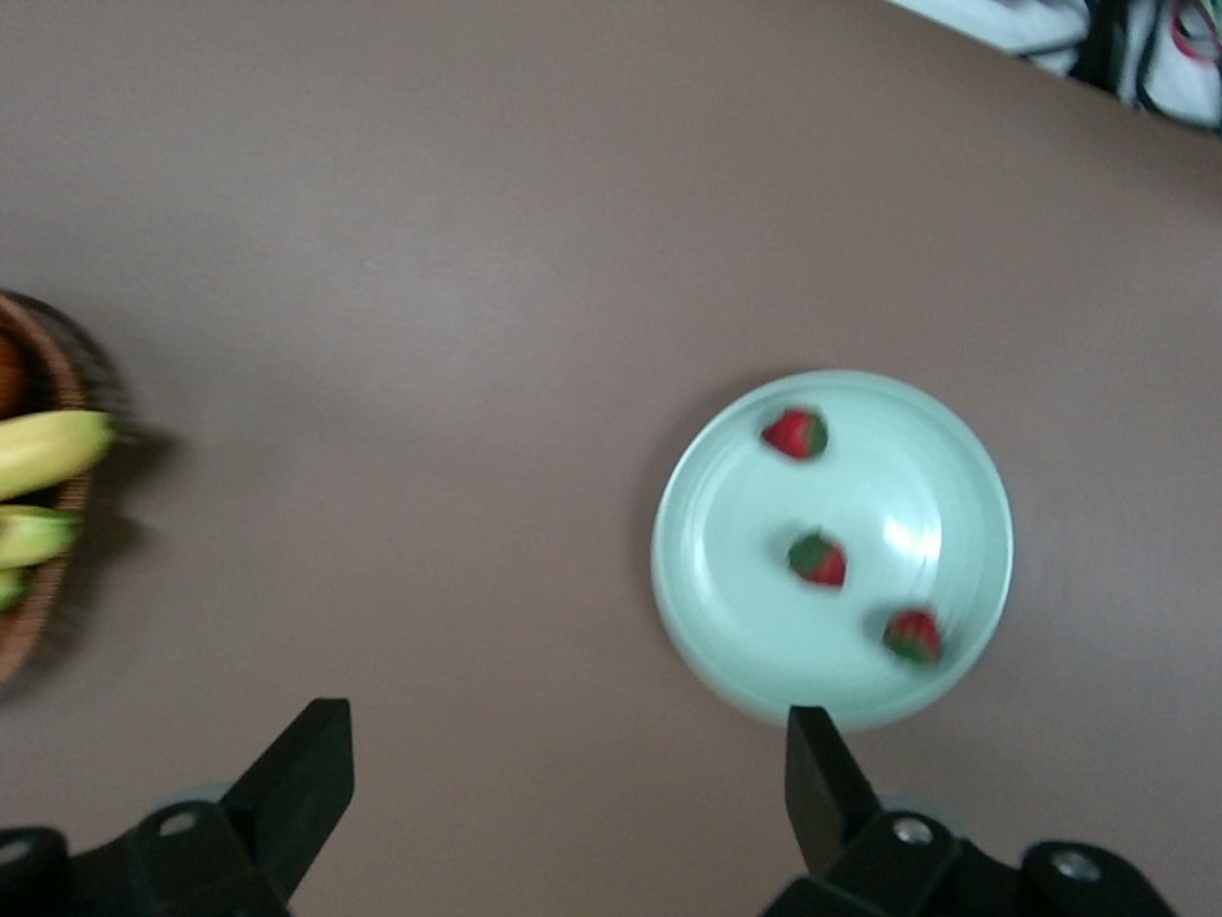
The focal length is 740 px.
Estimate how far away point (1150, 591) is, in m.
0.427
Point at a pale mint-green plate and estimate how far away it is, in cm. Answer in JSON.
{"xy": [905, 486], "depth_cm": 43.1}
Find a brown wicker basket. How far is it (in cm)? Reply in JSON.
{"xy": [58, 386], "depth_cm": 44.2}
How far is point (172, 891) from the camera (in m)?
0.087
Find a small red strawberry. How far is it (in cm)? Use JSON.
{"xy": [795, 434], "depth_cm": 40.8}
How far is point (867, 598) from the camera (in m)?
0.436
